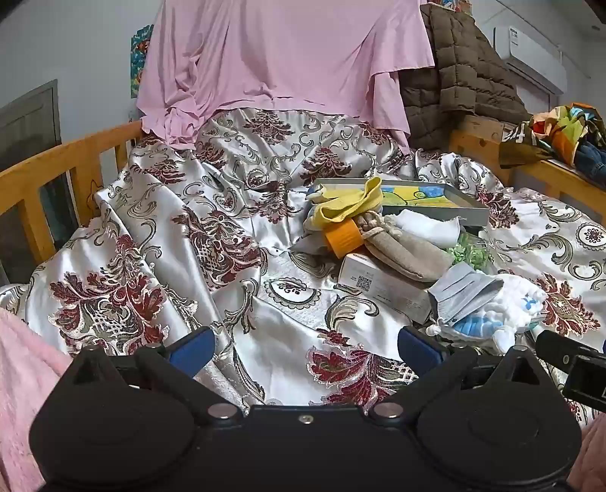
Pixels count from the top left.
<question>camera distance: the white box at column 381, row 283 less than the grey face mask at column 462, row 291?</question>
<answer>nope</answer>
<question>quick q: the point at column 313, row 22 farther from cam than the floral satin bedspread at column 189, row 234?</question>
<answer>yep</answer>
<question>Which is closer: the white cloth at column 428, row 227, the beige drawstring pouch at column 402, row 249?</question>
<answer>The beige drawstring pouch, it seems.</answer>
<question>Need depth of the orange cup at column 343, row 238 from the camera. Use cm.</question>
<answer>That's 35.3 cm.</answer>
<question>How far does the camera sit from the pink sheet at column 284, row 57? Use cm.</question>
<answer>It's 99.5 cm away.</answer>
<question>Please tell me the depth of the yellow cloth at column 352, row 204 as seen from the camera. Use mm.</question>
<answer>Estimated at 355 mm.</answer>
